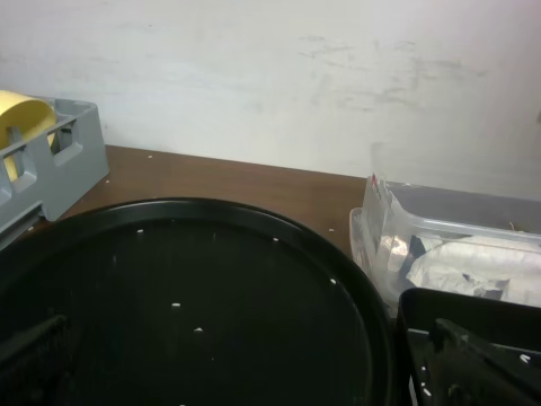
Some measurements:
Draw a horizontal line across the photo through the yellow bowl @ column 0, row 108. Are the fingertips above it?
No.
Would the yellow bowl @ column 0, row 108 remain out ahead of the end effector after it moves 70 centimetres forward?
No.
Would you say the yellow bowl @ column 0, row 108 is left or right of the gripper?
Left.
